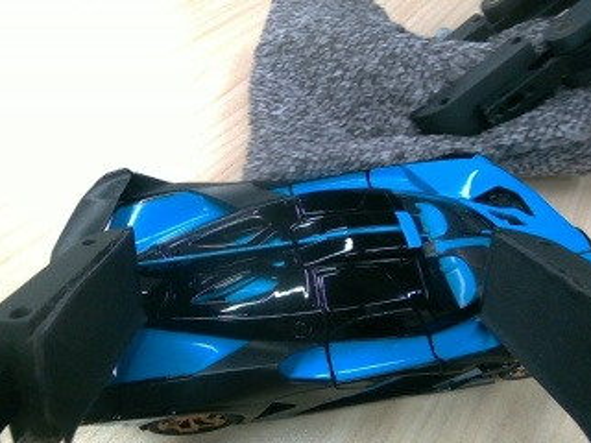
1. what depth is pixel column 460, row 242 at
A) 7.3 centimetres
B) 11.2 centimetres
B
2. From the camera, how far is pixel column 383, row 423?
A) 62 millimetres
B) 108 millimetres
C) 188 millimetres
B
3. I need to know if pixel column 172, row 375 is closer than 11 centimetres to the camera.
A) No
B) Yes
B
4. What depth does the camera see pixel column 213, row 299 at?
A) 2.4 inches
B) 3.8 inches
B
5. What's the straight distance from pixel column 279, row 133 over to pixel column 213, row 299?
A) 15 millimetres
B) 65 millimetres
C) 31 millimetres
B
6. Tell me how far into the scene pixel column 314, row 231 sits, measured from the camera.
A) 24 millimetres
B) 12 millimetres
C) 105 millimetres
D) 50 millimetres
C
